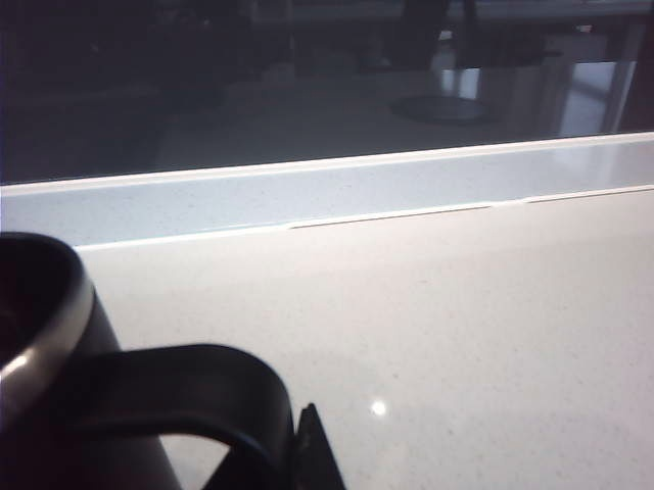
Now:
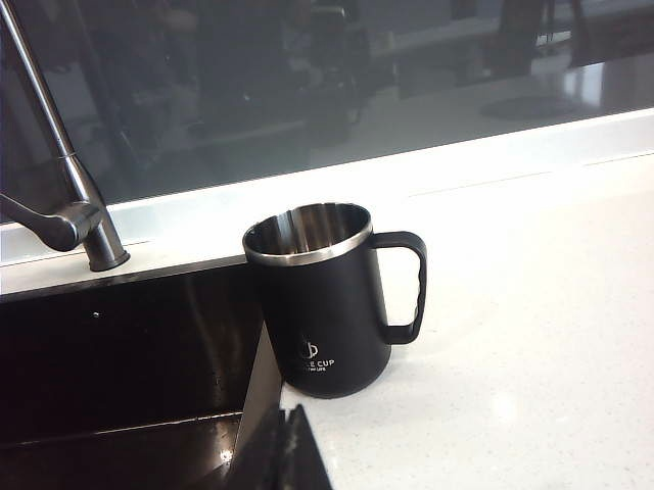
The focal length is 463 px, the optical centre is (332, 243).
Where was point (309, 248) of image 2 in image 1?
out of view
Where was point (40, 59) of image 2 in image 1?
out of view
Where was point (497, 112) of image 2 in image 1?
[418, 118]
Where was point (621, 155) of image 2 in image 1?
[561, 191]
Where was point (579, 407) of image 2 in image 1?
out of view
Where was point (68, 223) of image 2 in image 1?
out of view
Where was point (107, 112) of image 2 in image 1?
out of view
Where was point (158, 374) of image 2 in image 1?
out of view
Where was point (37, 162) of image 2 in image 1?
out of view
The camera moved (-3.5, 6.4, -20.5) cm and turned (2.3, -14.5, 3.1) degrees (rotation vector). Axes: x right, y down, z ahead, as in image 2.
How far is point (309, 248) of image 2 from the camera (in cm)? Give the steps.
Same point in image 1: out of view, so can't triangulate
Depth by eye ≈ 33.7 cm
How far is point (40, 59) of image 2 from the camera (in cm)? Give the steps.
Same point in image 1: out of view, so can't triangulate
Depth by eye ≈ 56.4 cm
